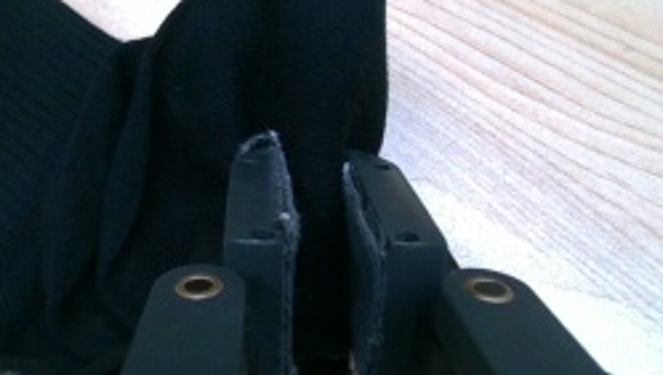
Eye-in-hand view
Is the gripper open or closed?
The gripper is partly open, with a gap between its two jaws.

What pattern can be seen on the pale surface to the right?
Wood grain lines

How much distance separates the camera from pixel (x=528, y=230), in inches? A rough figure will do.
Around 6in

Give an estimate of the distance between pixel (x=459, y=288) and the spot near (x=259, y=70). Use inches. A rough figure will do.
Around 2in

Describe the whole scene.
Two dark gripper jaws with worn, fuzzy inner pads reach in from the bottom of the photo. Beyond them is a bunched-up piece of dark fabric, which fills much of the left and middle. It rests on a pale surface with a wood grain look.

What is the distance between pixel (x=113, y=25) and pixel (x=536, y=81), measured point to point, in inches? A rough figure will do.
Around 5in

